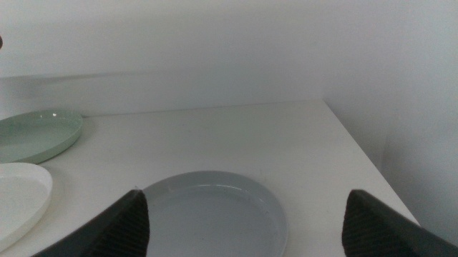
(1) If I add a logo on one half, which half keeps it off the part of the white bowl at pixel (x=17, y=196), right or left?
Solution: right
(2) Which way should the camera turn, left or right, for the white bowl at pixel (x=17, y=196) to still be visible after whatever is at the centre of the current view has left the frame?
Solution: left
